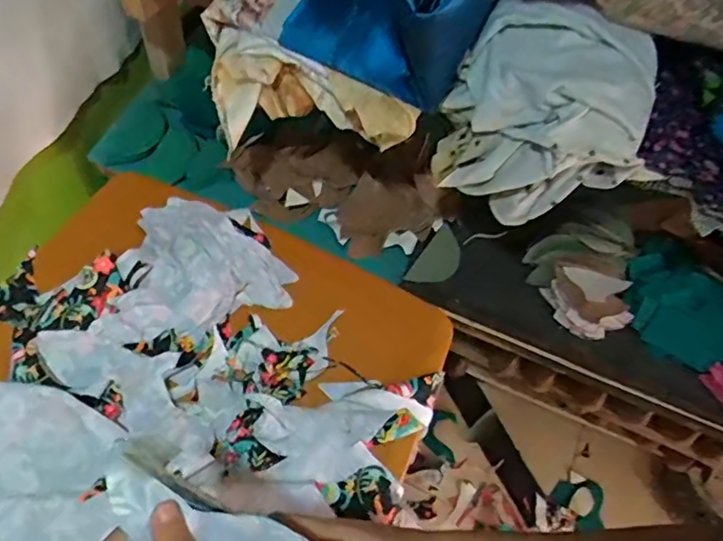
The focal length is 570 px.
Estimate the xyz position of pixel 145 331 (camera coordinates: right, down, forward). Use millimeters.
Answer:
(-233, 66, 597)

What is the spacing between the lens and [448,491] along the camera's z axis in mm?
1235

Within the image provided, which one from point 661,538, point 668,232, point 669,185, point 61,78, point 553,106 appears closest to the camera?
point 661,538

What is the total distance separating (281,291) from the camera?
65.4 centimetres

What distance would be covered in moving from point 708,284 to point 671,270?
2.21 inches

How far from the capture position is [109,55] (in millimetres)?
862

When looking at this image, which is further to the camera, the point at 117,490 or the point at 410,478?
the point at 410,478

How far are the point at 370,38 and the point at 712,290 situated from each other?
22.47 inches

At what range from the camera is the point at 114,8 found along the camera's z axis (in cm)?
82.7

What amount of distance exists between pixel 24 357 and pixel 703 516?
1.29 m

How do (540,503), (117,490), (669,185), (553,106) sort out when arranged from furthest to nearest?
(540,503) → (669,185) → (553,106) → (117,490)

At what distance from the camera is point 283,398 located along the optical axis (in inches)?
23.07

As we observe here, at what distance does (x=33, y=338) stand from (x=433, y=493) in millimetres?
908

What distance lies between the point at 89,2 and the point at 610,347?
0.84 meters

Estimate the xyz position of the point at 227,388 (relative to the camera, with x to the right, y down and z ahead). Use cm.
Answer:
(-13.6, 12.0, 56.9)

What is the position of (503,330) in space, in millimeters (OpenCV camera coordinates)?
(185, 80, 780)

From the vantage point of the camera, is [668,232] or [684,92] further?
[668,232]

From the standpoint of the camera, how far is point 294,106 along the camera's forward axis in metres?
0.66

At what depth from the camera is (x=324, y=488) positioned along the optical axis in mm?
547

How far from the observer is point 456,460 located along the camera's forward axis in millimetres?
1276

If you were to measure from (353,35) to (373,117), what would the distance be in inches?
3.35

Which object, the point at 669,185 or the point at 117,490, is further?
the point at 669,185

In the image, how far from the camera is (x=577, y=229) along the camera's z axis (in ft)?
2.60
